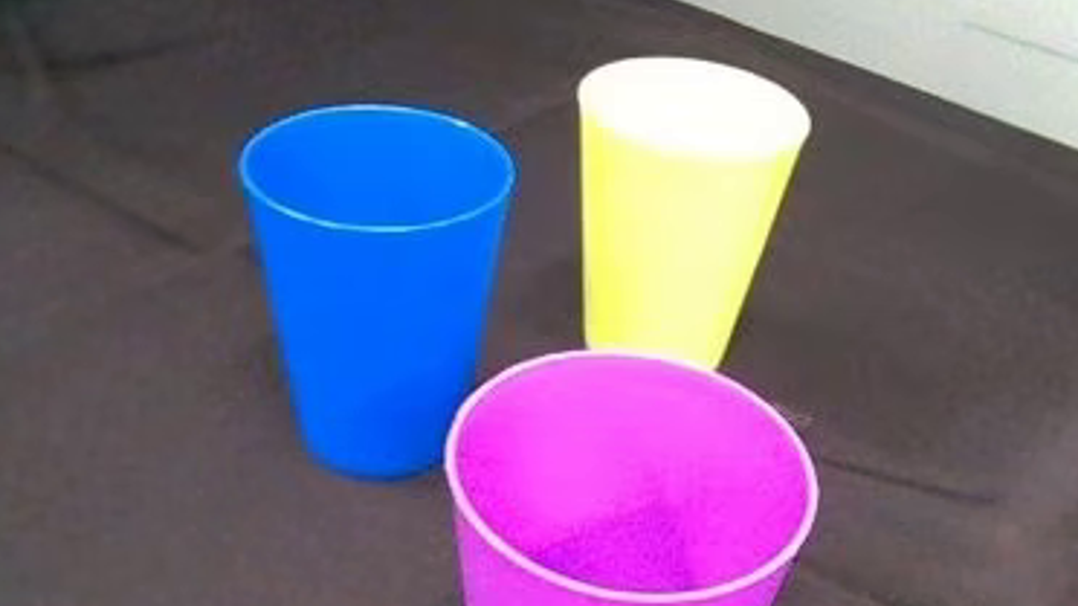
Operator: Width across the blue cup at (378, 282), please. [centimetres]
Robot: About 5.4 cm.
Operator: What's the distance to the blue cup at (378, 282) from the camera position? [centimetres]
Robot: About 25.4 cm.
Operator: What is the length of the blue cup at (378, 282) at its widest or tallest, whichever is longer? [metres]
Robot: About 0.094 m.
